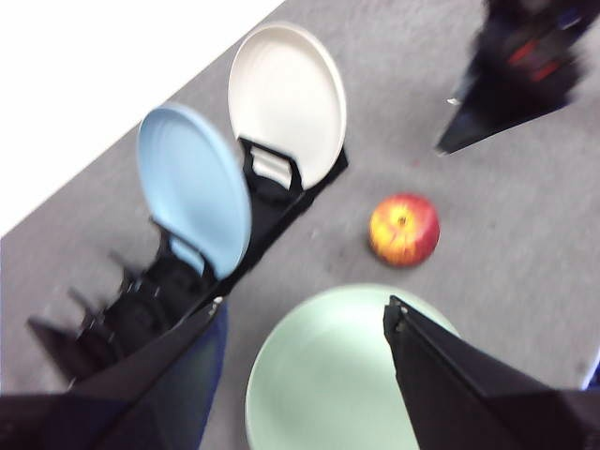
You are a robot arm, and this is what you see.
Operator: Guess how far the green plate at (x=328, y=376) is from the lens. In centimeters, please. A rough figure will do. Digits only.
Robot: 41
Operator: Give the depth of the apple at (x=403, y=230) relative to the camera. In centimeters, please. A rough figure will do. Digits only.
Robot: 42
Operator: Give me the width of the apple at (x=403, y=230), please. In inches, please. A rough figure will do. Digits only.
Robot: 3
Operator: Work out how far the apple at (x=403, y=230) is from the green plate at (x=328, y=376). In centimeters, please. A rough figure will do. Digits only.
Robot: 16
